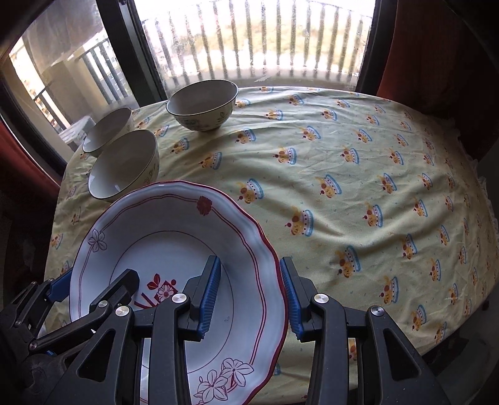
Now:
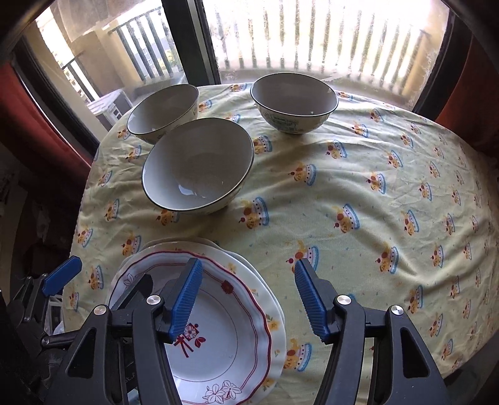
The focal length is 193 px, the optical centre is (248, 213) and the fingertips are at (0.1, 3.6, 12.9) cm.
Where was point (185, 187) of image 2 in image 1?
[120, 185]
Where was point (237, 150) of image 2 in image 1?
[146, 151]
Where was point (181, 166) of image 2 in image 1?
[116, 172]
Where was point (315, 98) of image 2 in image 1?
[219, 97]
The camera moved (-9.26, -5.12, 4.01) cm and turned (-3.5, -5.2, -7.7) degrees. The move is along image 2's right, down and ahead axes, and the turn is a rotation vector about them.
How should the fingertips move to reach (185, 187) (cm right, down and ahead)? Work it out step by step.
Match in image 1: (120, 185)
Lens distortion: too large to triangulate
Estimated depth ≈ 22.3 cm
Right of the camera ≈ -7.6 cm
Down from the camera ≈ -3.2 cm
From the fingertips = (right, down, depth) - fingertips = (-7.6, -3.2, 22.3) - (0.1, 3.6, 12.9) = (-7.7, -6.8, 9.4) cm
Between the fingers? no
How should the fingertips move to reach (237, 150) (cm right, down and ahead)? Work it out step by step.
Match in image 1: (146, 151)
Lens distortion: too large to triangulate
Estimated depth ≈ 20.8 cm
Right of the camera ≈ -1.2 cm
Down from the camera ≈ -7.2 cm
From the fingertips = (right, down, depth) - fingertips = (-1.2, -7.2, 20.8) - (0.1, 3.6, 12.9) = (-1.3, -10.8, 7.9) cm
Between the fingers? no
